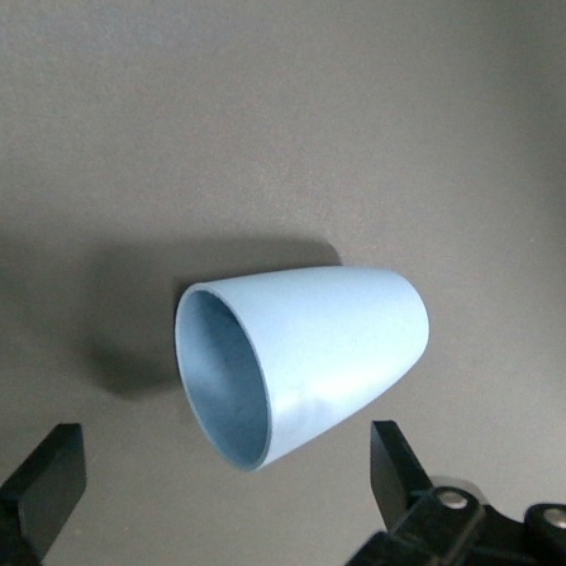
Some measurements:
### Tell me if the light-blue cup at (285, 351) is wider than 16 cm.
no

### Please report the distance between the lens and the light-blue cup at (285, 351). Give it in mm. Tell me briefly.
In camera coordinates, the light-blue cup at (285, 351) has a depth of 188 mm.

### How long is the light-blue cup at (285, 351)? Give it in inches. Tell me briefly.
Tip to tip, the light-blue cup at (285, 351) measures about 5.0 in.

